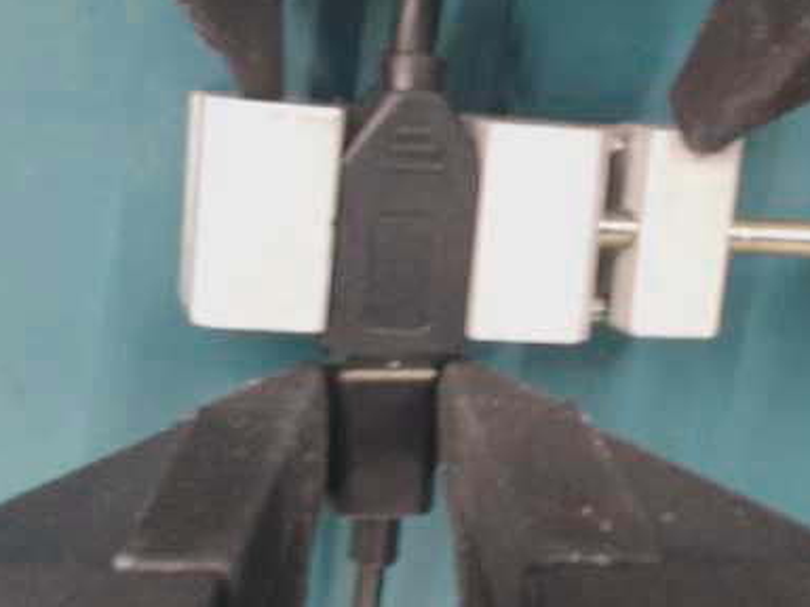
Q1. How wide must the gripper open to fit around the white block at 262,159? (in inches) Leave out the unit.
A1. 0.6

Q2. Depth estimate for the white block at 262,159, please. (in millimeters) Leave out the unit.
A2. 138

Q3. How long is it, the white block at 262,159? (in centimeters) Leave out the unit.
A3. 2.3

